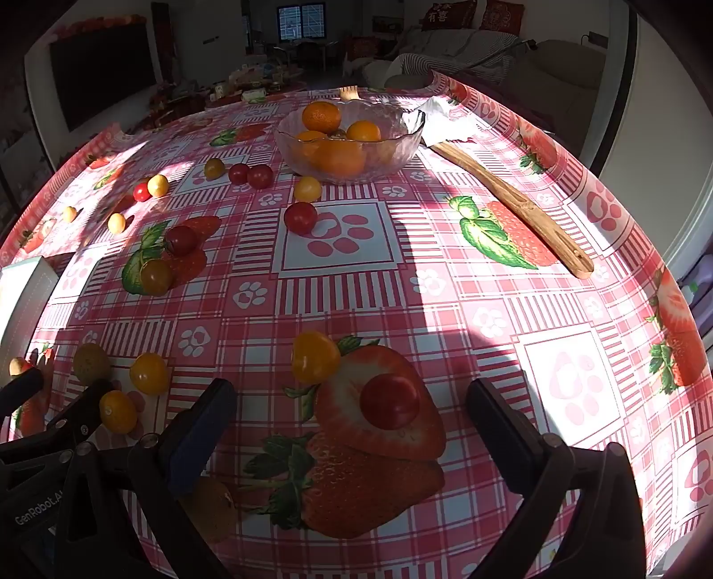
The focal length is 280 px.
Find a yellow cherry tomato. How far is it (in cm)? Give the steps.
Position in the image: (315, 354)
Edge pixels: (316, 331), (316, 383)
Apparent span = 383 - 331 = 52 px
Real span: about 2.1 cm
Depth = focal length * real span / apparent span = 280 * 2.1 / 52 = 11.3 cm
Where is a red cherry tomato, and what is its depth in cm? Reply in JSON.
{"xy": [390, 403], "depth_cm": 9.1}
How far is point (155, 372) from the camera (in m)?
0.100
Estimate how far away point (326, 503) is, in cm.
8.4
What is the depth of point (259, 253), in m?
0.160
